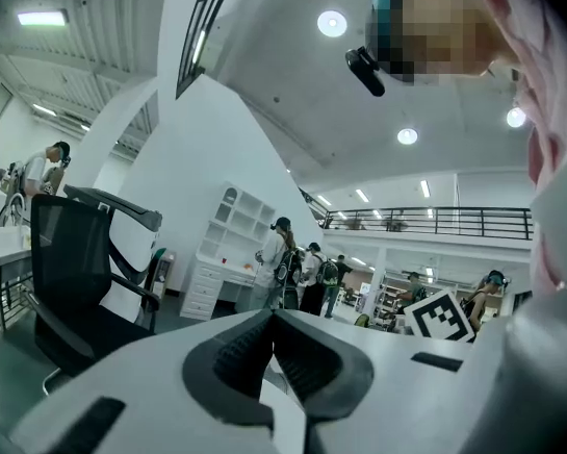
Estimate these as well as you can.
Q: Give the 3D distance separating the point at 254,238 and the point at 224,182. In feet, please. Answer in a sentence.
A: The point at 224,182 lies at a distance from the point at 254,238 of about 3 ft.
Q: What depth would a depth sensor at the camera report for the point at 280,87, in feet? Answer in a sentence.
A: The point at 280,87 appears at a camera distance of 13 ft.
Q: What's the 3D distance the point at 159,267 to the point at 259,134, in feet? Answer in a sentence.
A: Measured point to point, the point at 159,267 and the point at 259,134 are 9 ft apart.
